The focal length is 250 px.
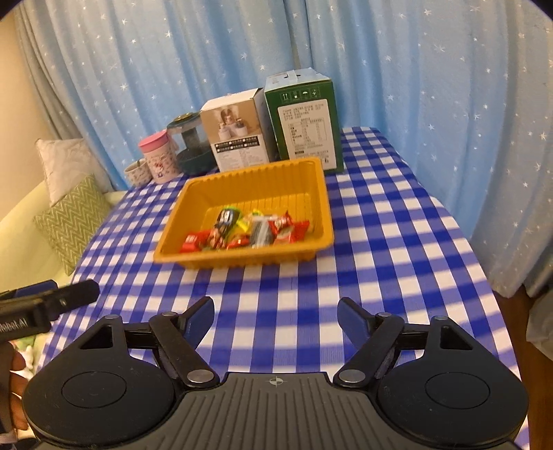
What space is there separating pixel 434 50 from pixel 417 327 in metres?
0.792

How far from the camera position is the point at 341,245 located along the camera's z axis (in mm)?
393

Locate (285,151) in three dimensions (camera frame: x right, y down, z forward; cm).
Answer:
(1.9, -17.6, 49.8)

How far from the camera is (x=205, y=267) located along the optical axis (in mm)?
414

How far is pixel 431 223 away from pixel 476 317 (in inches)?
7.19

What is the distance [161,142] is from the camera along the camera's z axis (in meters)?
0.650

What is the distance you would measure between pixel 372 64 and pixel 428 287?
651 millimetres

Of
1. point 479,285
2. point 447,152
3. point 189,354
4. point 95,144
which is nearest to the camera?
point 189,354

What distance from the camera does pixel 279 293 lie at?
0.356m

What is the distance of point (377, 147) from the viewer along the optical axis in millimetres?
585

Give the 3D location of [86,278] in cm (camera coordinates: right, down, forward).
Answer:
(-43.2, 8.8, 46.8)

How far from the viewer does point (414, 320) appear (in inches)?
10.86

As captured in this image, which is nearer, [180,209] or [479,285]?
[479,285]

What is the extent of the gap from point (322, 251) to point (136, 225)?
455mm

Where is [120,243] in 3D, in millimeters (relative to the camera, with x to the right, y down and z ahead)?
(-370, 9, 533)

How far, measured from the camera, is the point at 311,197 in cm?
46.8

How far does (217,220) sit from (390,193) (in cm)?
33.2

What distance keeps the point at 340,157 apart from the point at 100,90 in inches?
47.44

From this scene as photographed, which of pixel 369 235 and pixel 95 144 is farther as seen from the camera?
pixel 95 144

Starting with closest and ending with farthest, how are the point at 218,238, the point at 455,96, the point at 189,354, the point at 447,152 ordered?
the point at 189,354 < the point at 218,238 < the point at 455,96 < the point at 447,152

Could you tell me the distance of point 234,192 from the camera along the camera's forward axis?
0.507m

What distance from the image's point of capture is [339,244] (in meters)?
0.396

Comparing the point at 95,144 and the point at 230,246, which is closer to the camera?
the point at 230,246
